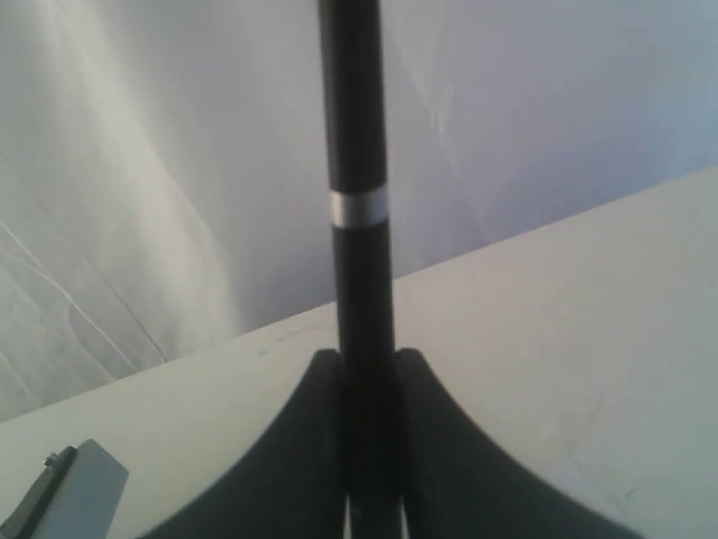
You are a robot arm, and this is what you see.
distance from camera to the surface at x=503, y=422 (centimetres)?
Somewhere near 32 centimetres.
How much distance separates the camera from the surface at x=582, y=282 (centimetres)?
39 centimetres from the camera.
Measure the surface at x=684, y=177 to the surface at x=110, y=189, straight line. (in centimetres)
About 53 centimetres apart.
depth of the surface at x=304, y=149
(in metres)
Close to 0.53 metres.
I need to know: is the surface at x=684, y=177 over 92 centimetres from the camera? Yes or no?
no
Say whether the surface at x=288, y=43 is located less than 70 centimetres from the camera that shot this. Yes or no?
yes
